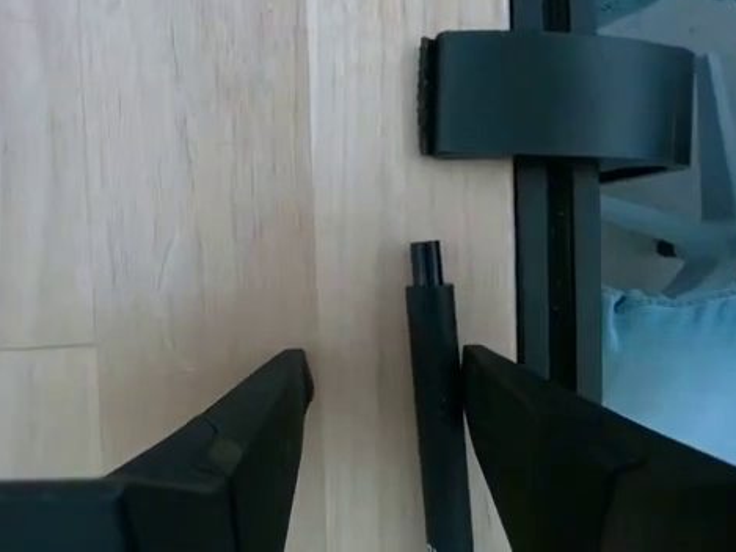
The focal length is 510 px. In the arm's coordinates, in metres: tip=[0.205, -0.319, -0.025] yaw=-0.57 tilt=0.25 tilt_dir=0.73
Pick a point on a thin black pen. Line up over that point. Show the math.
Thin black pen: pixel (435, 381)
Going straight down, the gripper lands at: (375, 362)
Error right in the image ≈ 0.007 m
Error up in the image ≈ 0.002 m
Image right, in the arm's axes = (cos(yaw), sin(yaw)) = (cos(-0.57), sin(-0.57)) = (0.842, -0.540)
Image up, in the arm's axes = (-sin(yaw), cos(yaw)) = (0.540, 0.842)
Move = error right · image right + error up · image up = 0.007 · (0.842, -0.540) + 0.002 · (0.540, 0.842) = (0.007, -0.002) m
Target = tip + move = (0.205, -0.319) + (0.007, -0.002) = (0.212, -0.321) m
Length of the move = √(0.007² + (-0.002)²) = 0.007 m
Lined up already (within 0.02 m)? 0.007 < 0.02, so yes
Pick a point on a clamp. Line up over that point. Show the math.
Clamp: pixel (553, 88)
Going straight down, the gripper lands at: (375, 362)
Error right in the image ≈ 0.027 m
Error up in the image ≈ 0.053 m
Image right, in the arm's axes = (cos(yaw), sin(yaw)) = (cos(-0.57), sin(-0.57)) = (0.842, -0.540)
Image up, in the arm's axes = (-sin(yaw), cos(yaw)) = (0.540, 0.842)
Move = error right · image right + error up · image up = 0.027 · (0.842, -0.540) + 0.053 · (0.540, 0.842) = (0.051, 0.030) m
Target = tip + move = (0.205, -0.319) + (0.051, 0.030) = (0.256, -0.289) m
Length of the move = √(0.051² + 0.030²) = 0.059 m
Lined up already (within 0.02 m)? 0.059 ≥ 0.02, so no
